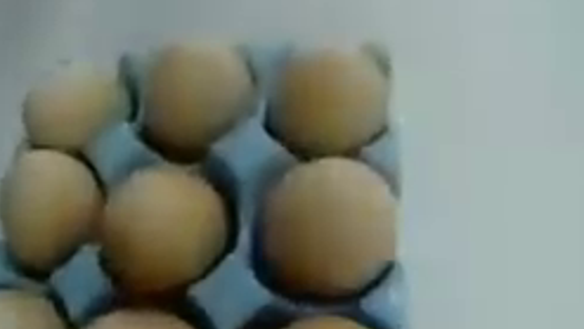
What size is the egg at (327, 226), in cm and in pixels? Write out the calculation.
Real span ~ 3.7 cm
Opposite edges: (327, 159), (327, 299)
Apparent span = 299 - 159 = 140 px
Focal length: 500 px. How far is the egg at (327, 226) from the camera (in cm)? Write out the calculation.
Distance from the camera = focal length * real span / apparent span = 500 * 3.7 / 140 = 13.2 cm
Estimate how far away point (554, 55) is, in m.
0.211
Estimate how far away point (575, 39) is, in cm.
21.7
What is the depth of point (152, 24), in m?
0.239
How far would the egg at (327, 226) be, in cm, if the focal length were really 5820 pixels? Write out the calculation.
Distance from the camera = focal length * real span / apparent span = 5820 * 3.7 / 140 = 153.8 cm
